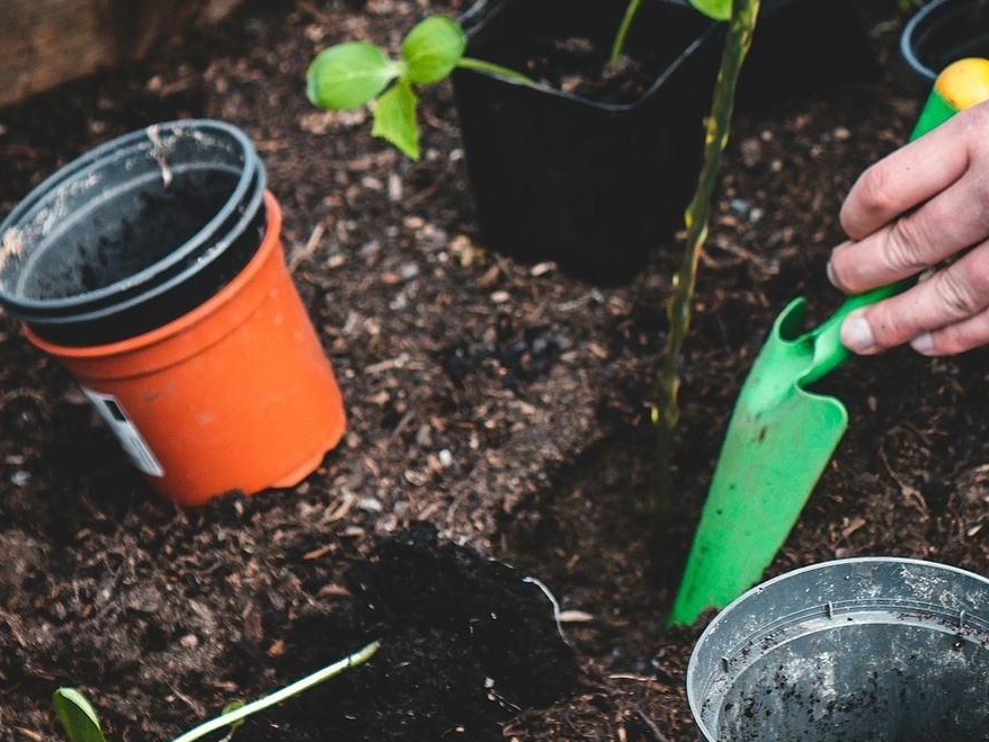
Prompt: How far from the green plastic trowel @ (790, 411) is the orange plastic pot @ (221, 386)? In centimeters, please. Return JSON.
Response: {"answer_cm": 21.9}

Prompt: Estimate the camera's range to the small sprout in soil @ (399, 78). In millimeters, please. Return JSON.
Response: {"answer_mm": 674}

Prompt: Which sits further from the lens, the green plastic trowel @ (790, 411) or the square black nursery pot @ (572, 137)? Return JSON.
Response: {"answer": "square black nursery pot"}

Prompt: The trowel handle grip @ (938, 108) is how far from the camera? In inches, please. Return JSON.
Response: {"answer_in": 23.0}

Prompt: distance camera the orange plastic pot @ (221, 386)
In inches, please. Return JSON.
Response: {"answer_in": 26.4}

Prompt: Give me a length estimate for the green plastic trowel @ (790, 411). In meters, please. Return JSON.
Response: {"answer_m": 0.226}

